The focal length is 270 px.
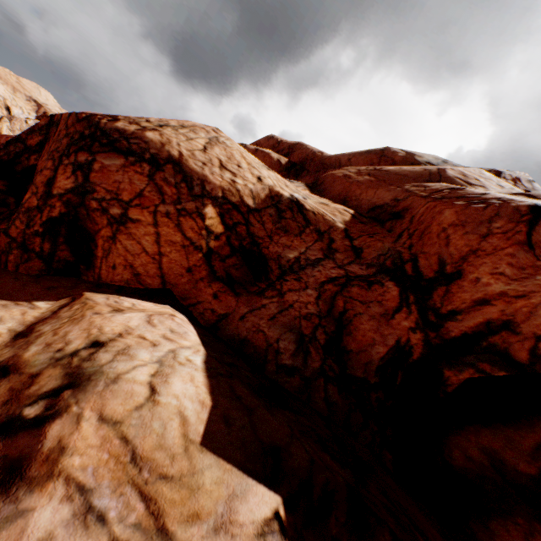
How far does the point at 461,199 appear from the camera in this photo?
28.7 ft

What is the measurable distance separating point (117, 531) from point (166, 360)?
2396mm

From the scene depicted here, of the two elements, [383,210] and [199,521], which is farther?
[383,210]

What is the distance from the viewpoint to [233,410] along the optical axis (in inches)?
179

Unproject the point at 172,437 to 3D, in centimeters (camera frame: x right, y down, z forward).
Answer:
(-143, 243, 394)

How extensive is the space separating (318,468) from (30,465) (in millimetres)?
3911

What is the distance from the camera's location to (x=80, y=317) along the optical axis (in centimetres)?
581

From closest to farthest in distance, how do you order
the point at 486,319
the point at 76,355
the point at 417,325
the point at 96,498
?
the point at 96,498, the point at 76,355, the point at 486,319, the point at 417,325

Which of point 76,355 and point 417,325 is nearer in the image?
point 76,355

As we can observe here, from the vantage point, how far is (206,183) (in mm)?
8703

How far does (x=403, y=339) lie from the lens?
7840 mm

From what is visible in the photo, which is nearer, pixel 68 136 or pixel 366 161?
pixel 68 136

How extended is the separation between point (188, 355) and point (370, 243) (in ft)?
23.0

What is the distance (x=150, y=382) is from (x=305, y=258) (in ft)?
20.0

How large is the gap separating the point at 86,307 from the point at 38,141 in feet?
29.4

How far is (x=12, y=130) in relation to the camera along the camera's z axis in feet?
147

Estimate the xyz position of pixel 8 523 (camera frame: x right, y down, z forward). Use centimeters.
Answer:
(-273, 264, 282)

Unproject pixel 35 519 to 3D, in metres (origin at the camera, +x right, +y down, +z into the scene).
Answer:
(-2.49, 2.63, 2.86)

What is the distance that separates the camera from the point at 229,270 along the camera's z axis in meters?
9.13

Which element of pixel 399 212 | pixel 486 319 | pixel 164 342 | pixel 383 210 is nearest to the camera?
pixel 164 342

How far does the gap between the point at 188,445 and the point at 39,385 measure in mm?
2498

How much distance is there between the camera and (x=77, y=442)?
11.5ft

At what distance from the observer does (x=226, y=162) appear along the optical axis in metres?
9.76
